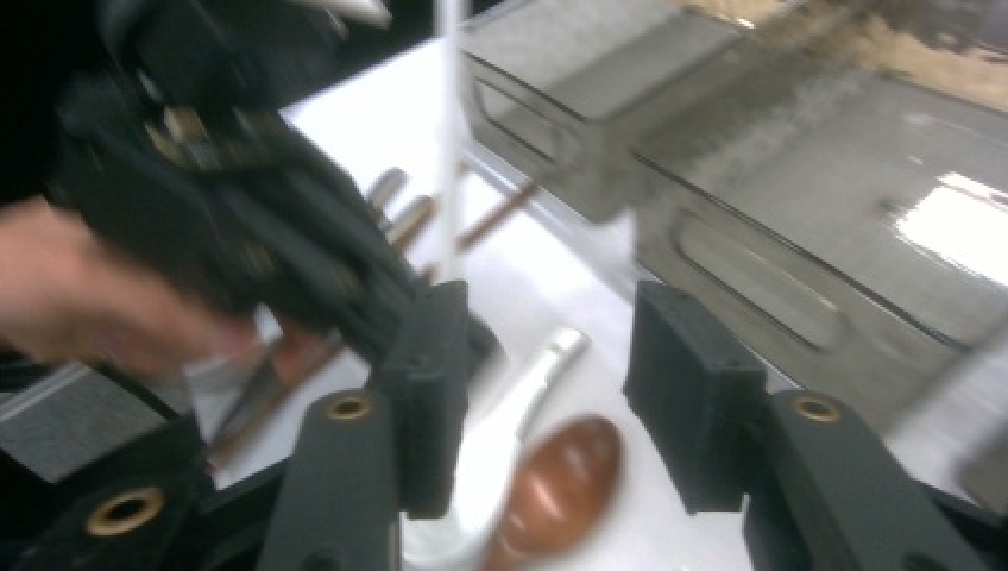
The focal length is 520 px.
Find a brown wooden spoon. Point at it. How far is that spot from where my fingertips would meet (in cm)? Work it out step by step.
Where the fingertips would meet: pixel (544, 316), depth ≈ 11.2 cm
Brown wooden spoon: pixel (564, 479), depth ≈ 21.1 cm
Ahead = object depth − fingertip depth = 21.1 − 11.2 = 9.9 cm
Right of the fingertips ≈ 1.6 cm
Down from the fingertips ≈ 7.3 cm
Distance = √(ahead² + right² + down²) = √(9.9² + 1.6² + 7.3²) = 12.4 cm
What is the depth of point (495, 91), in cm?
33.0
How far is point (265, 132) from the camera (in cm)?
17.5
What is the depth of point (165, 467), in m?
0.368
